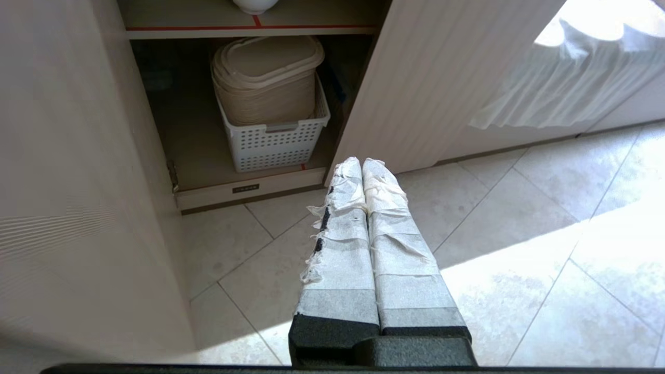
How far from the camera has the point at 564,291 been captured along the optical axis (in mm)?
1078

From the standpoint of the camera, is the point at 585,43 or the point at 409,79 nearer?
the point at 409,79

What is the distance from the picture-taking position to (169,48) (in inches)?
41.58

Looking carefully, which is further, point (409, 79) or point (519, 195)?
point (519, 195)

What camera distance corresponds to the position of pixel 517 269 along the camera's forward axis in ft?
3.543

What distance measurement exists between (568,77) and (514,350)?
81.2 cm

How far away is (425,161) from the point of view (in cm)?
112.4

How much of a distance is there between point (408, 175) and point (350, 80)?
42.4 centimetres

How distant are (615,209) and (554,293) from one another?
0.574 metres

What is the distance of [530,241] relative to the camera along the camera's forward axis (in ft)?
3.780

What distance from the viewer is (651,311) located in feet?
3.634

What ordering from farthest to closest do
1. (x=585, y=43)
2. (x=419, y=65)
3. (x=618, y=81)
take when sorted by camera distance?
(x=618, y=81), (x=585, y=43), (x=419, y=65)

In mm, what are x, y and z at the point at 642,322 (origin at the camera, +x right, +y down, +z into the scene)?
(1002, 428, 1074)

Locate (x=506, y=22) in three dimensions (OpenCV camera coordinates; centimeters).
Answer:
(34.9, -33.8, 67.0)

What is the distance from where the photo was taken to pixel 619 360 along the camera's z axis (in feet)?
3.226

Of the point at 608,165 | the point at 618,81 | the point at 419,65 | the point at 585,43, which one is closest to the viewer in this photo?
the point at 419,65

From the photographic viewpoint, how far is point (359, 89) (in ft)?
2.282

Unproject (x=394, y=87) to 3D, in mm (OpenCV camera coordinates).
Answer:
(133, -223, 728)

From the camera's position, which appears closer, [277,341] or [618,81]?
[277,341]

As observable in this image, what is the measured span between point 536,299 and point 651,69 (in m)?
0.886

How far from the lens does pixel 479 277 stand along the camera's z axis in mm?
1031

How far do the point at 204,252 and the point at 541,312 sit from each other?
1.007 m

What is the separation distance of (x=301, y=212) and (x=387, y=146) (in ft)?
1.052
